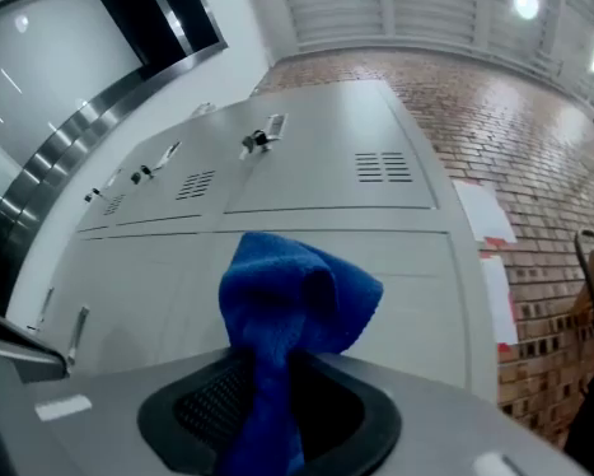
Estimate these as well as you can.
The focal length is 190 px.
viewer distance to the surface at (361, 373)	67 mm
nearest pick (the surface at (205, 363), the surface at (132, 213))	The surface at (205, 363)
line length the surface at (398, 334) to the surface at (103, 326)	372 mm
